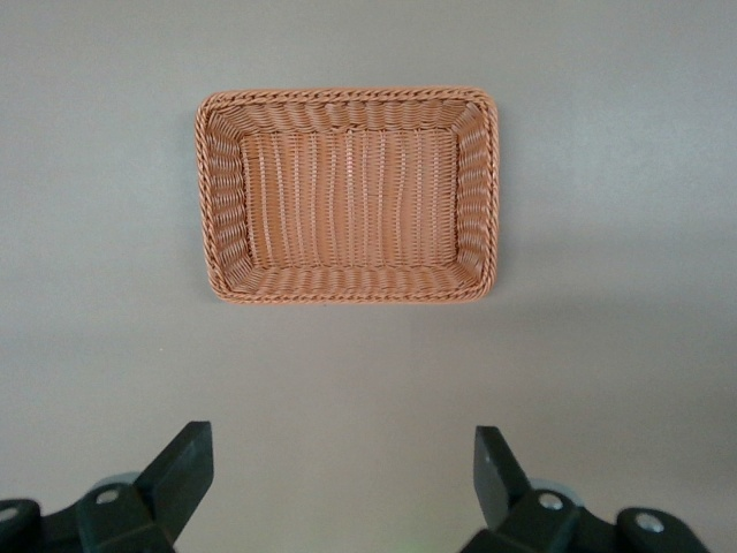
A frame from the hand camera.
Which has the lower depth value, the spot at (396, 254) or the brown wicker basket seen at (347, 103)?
It's the brown wicker basket seen at (347, 103).
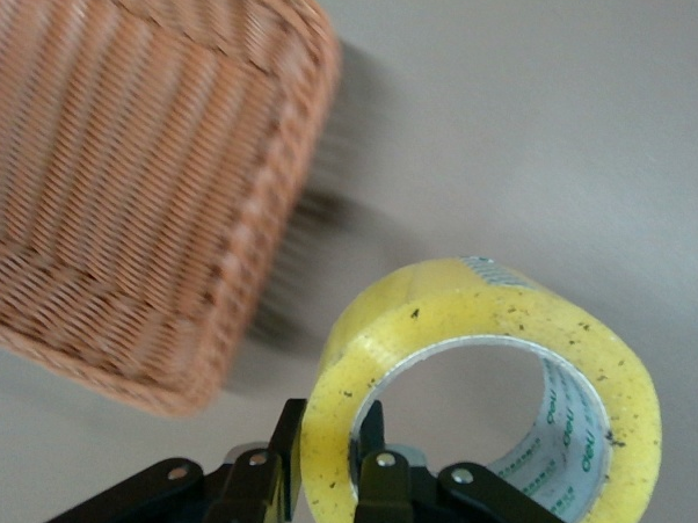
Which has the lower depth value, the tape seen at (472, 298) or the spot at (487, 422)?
It's the tape seen at (472, 298).
